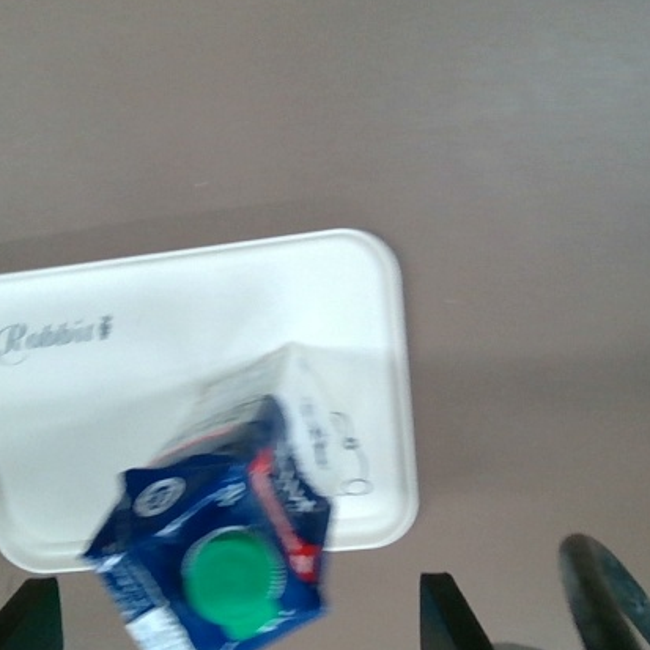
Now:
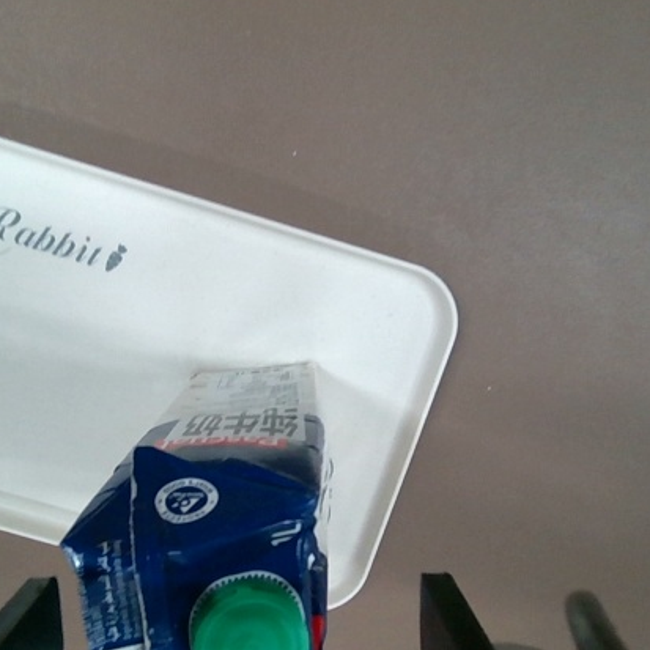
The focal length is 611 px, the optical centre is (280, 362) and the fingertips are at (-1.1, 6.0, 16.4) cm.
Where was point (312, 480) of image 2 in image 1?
[246, 449]
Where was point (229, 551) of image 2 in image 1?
[194, 521]
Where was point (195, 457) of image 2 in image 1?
[168, 463]
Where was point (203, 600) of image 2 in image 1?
[186, 561]
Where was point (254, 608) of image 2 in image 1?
[224, 554]
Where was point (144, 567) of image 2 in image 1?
[141, 552]
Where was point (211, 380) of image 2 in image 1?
[215, 390]
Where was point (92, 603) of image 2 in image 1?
[116, 588]
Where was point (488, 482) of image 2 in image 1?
[489, 380]
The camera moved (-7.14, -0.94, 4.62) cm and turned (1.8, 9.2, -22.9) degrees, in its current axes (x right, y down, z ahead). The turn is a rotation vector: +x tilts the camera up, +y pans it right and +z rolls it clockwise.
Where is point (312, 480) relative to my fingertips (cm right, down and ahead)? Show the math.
Same point in image 1: (246, 449)
Lens distortion: small
Corrected for the turn = (246, 449) rotated by (-1.8, -9.2, 22.9) degrees = (112, 430)
Parallax in x = 112 - 312 = -200 px
Pixels from centre = 112 - 280 = -168 px
Depth = (focal length * move right - pixels from centre * move ahead) / parallax = (611 * (-7.14) - (-168) * 4.62) / (-200) = (-4362.54 - (-776.16)) / (-200) = -3586.38 / (-200) = 17.9 cm
Right of the camera = (x - centre x) * depth / focal length = (312 - 280) * 17.9 / 611 = 0.9 cm
Down from the camera = (y - centre y) * depth / focal length = (480 - 362) * 17.9 / 611 = 3.5 cm
Offset = (right, down, depth) - fingertips = (0.9, 3.5, 17.9) - (-1.1, 6.0, 16.4) = (2.0, -2.5, 1.5) cm
Between the fingers? no
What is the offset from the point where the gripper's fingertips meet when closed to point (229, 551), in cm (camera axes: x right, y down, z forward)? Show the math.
Same point in image 1: (194, 521)
Lens distortion: small
Corrected for the turn = (194, 521) rotated by (-1.8, -9.2, 22.9) degrees = (29, 480)
Parallax in x = 29 - 229 = -200 px
Pixels from centre = 29 - 280 = -251 px
Depth = (focal length * move right - pixels from centre * move ahead) / parallax = (611 * (-7.14) - (-251) * 4.62) / (-200) = (-4362.54 - (-1159.62)) / (-200) = -3202.92 / (-200) = 16.0 cm
Right of the camera = (x - centre x) * depth / focal length = (229 - 280) * 16.0 / 611 = -1.3 cm
Down from the camera = (y - centre y) * depth / focal length = (551 - 362) * 16.0 / 611 = 4.9 cm
Offset = (right, down, depth) - fingertips = (-1.3, 4.9, 16.0) - (-1.1, 6.0, 16.4) = (-0.2, -1.1, -0.4) cm
Between the fingers? maybe
